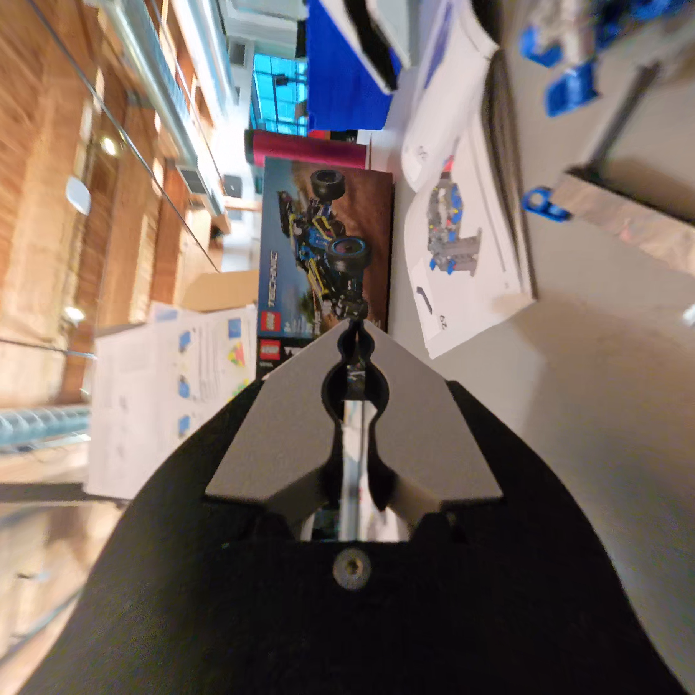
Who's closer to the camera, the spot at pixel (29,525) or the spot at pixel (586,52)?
The spot at pixel (586,52)

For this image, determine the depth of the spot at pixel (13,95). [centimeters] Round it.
286 cm

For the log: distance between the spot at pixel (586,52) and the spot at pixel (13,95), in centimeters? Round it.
460 cm

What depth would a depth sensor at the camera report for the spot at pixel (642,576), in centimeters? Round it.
8 cm

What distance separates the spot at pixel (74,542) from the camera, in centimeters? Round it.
370 cm

